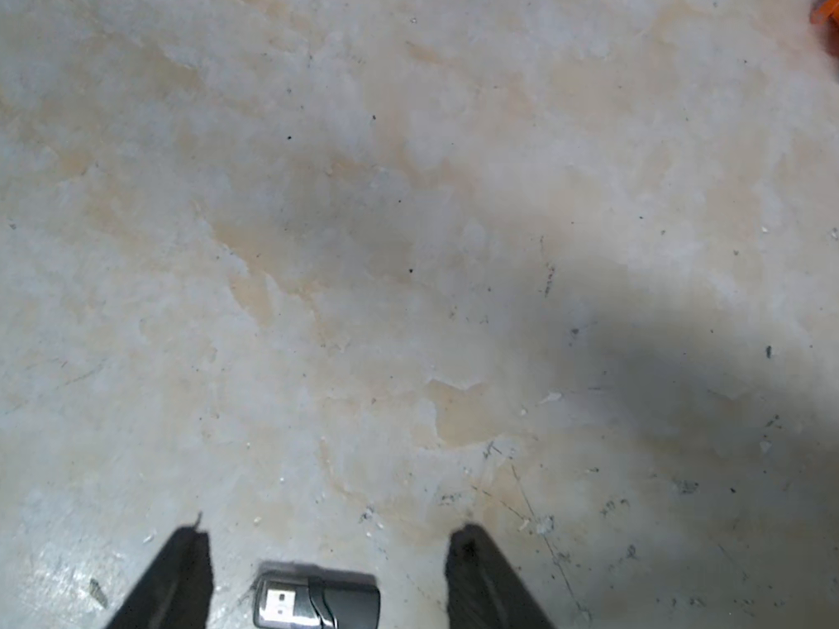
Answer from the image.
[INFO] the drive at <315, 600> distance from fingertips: 16.9 centimetres
